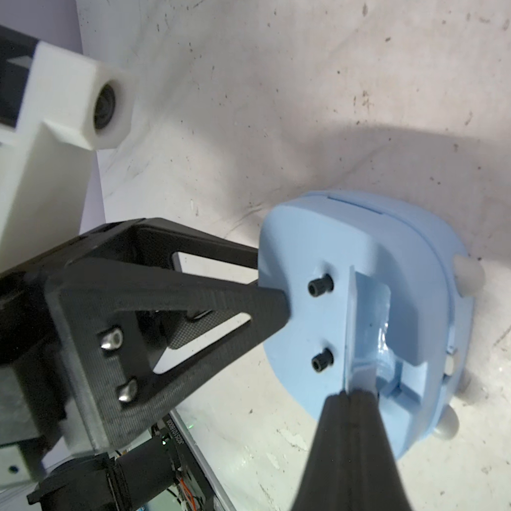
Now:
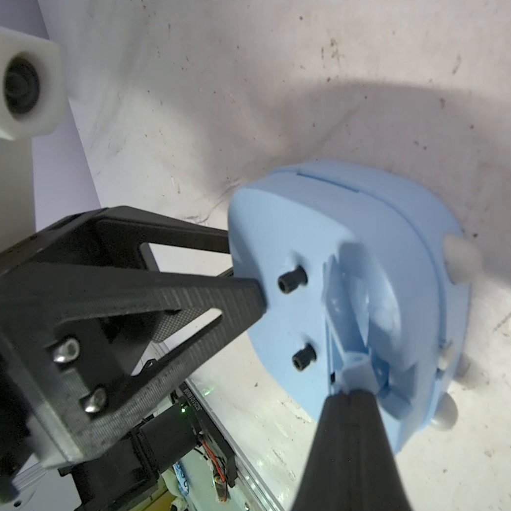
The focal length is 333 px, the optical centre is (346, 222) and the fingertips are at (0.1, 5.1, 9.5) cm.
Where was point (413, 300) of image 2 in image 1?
[430, 305]
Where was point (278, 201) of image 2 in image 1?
[312, 216]
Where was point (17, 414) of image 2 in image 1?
[57, 397]
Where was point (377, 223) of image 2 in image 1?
[400, 239]
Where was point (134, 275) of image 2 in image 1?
[179, 276]
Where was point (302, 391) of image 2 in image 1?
[316, 398]
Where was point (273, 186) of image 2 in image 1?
[307, 205]
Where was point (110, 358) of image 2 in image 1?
[142, 355]
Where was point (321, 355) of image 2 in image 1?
[338, 358]
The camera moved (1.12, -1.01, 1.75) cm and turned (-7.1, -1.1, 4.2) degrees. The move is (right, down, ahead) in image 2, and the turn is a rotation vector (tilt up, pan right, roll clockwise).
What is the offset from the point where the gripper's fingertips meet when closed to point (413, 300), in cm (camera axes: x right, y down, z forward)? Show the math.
Same point in image 1: (430, 305)
Lens distortion: small
With the camera's turn undone = (430, 305) rotated by (7.1, 1.1, -4.2) degrees = (439, 256)
Parallax in y = 256 − 300 = -44 px
Pixels from centre = 256 − 222 = 34 px
Depth = (focal length × move down − pixels from centre × move ahead) / parallax = (333 × (-1.01) − 34 × 1.75) / (-44) = (-336.33 − 59.5) / (-44) = -395.83 / (-44) = 9.0 cm
Right of the camera = (x − centre x) × depth / focal length = (413 − 346) × 9.0 / 333 = 1.8 cm
Down from the camera = (y − centre y) × depth / focal length = (300 − 222) × 9.0 / 333 = 2.1 cm
Offset = (right, down, depth) − fingertips = (1.8, 2.1, 9.0) − (0.1, 5.1, 9.5) = (1.7, -3.0, -0.5) cm
Would closing now pinch that exact spot? no
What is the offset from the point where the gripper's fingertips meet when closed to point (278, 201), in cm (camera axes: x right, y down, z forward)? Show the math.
Same point in image 1: (312, 216)
Lens distortion: small
With the camera's turn undone = (312, 216) rotated by (7.1, 1.1, -4.2) degrees = (316, 177)
Parallax in x = 316 − 278 = 38 px
Pixels from centre = 316 − 346 = -30 px
Depth = (focal length × move right − pixels from centre × move ahead) / parallax = (333 × 1.12 − (-30) × 1.75) / 38 = (372.96 − (-52.5)) / 38 = 425.46 / 38 = 11.2 cm
Right of the camera = (x − centre x) × depth / focal length = (278 − 346) × 11.2 / 333 = -2.3 cm
Down from the camera = (y − centre y) × depth / focal length = (201 − 222) × 11.2 / 333 = -0.7 cm
Offset = (right, down, depth) − fingertips = (-2.3, -0.7, 11.2) − (0.1, 5.1, 9.5) = (-2.4, -5.8, 1.7) cm
Would closing now pinch that exact spot? no
